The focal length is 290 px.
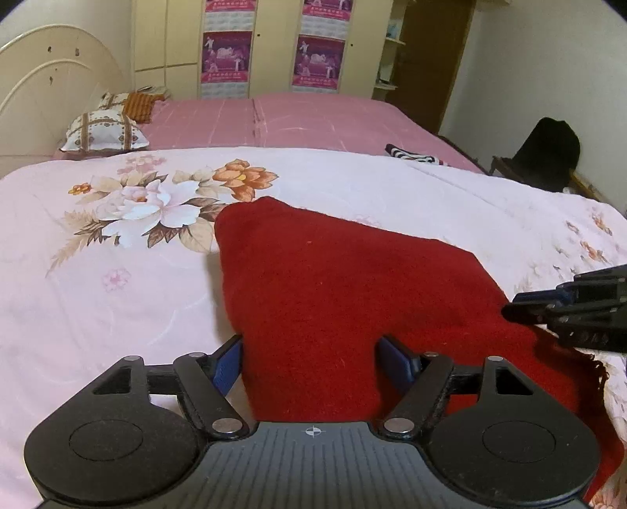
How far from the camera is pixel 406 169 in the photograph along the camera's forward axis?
41.8cm

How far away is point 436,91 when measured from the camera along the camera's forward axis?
8.685ft

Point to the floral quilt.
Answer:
(118, 281)

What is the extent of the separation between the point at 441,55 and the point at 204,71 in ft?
7.838

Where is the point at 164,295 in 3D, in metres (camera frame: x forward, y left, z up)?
(0.200, 0.114, -0.016)

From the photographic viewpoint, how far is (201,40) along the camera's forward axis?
154.9 cm

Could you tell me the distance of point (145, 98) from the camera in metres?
1.246

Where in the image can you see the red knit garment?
(345,297)

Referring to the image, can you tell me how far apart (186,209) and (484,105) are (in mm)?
3306

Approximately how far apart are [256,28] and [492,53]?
234.0 cm

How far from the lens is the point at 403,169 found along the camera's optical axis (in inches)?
16.40

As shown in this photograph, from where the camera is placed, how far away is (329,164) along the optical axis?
1.243 feet

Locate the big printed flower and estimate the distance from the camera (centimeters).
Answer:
(165, 203), 27.6 centimeters

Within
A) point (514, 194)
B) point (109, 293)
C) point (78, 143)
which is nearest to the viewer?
point (109, 293)

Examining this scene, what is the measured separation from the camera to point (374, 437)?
0.199 ft

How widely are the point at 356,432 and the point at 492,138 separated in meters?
3.270

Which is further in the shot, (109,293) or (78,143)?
(78,143)

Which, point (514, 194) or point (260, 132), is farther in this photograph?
point (260, 132)

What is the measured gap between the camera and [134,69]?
152.7cm

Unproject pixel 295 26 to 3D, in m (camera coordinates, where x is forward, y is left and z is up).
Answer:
(1.636, 0.162, 1.862)
